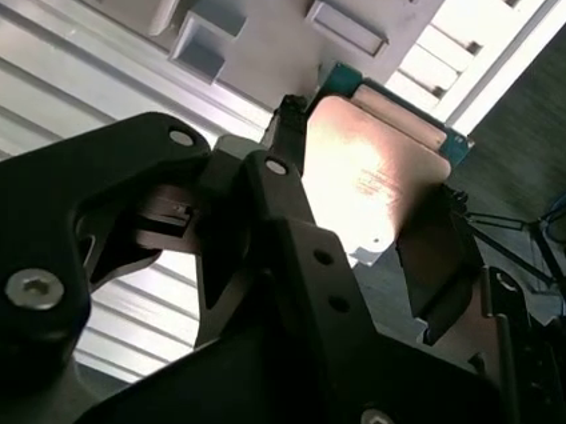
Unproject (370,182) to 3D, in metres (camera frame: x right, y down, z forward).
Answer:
(0.025, -0.008, 0.148)

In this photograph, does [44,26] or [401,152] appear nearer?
[401,152]

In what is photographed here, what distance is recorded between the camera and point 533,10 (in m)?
0.346

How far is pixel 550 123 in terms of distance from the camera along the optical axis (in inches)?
48.92

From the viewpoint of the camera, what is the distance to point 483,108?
1.276 ft

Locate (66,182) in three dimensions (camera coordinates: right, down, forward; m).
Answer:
(-0.033, -0.005, 0.084)

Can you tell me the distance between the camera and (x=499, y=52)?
0.365 meters

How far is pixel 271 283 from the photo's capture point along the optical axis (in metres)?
0.086

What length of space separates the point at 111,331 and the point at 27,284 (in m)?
0.535

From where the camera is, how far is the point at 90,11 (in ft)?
1.253

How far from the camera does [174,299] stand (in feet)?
1.748

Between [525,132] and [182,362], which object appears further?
[525,132]

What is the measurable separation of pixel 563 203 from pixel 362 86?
4.551ft

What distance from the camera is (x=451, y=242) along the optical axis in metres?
0.132

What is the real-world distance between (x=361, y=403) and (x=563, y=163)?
1.434m

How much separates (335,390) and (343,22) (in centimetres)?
32.5

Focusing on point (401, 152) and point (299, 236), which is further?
point (401, 152)

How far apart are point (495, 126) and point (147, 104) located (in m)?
1.063

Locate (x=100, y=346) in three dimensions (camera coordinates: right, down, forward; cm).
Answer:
(-19.3, 14.3, 58.3)

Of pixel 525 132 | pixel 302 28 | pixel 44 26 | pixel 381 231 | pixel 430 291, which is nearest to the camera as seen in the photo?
pixel 430 291

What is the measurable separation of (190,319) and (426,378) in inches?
19.20

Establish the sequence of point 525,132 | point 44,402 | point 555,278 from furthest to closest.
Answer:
1. point 525,132
2. point 555,278
3. point 44,402

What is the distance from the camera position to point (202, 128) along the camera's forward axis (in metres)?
0.425
